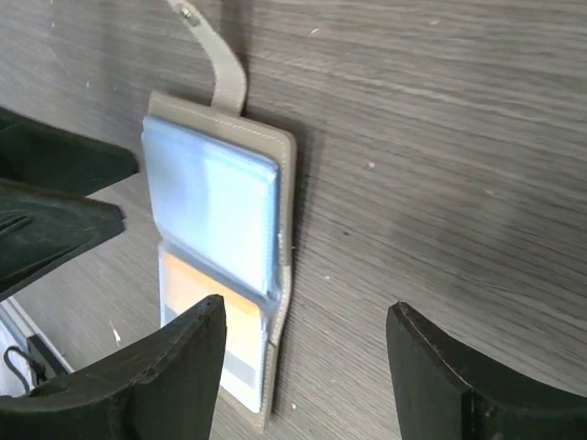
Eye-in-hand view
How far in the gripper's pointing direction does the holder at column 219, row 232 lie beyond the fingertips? Looks like 0.061 meters.
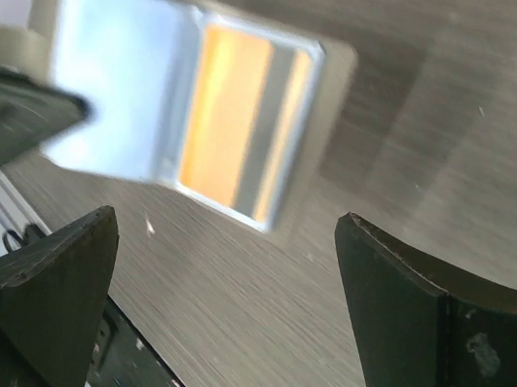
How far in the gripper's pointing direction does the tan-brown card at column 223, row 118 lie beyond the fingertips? Looks like 0.071 meters.
